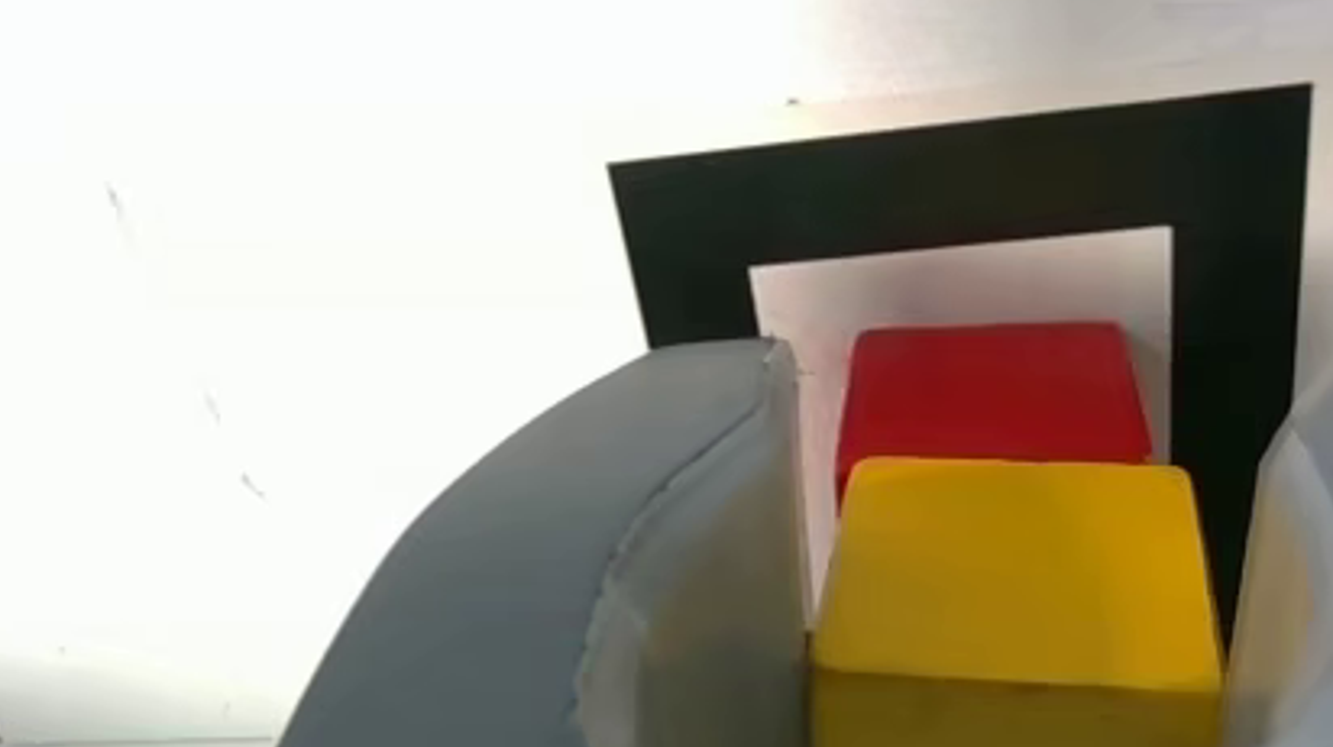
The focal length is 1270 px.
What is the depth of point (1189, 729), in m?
0.115
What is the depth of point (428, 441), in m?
0.212
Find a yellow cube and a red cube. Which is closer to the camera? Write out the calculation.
Yellow cube: pixel (1011, 638), depth ≈ 12.0 cm
Red cube: pixel (991, 396), depth ≈ 17.0 cm
Depths: 12.0 < 17.0
Closer: yellow cube
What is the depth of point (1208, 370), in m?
0.189
